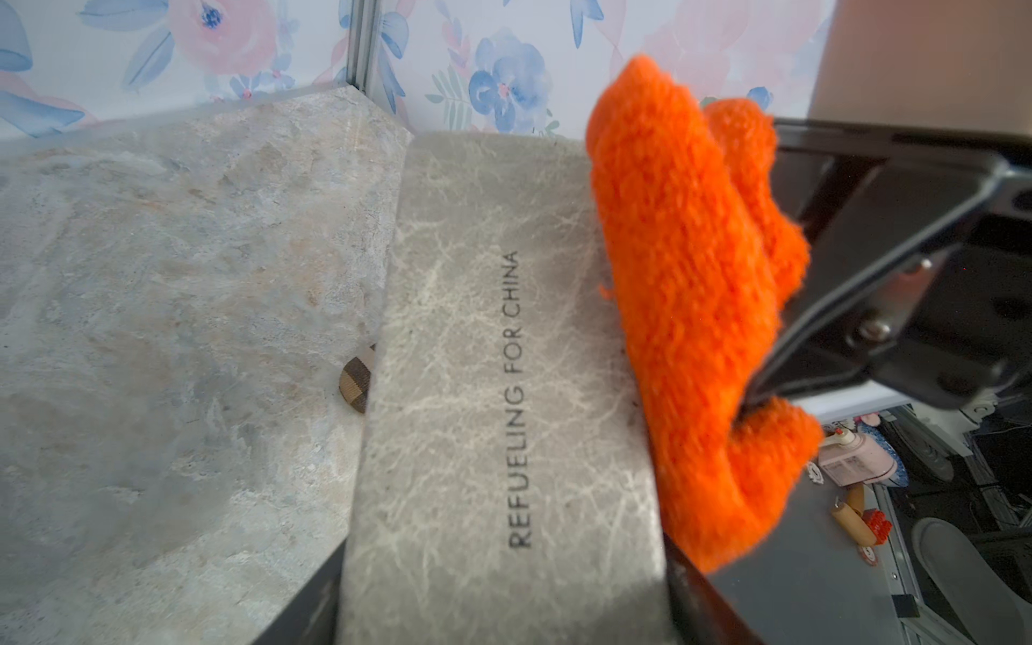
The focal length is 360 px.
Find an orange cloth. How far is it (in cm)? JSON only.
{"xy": [707, 253], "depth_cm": 6.5}
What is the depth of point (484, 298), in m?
0.09
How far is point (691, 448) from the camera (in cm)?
7.3
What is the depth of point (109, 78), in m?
0.41
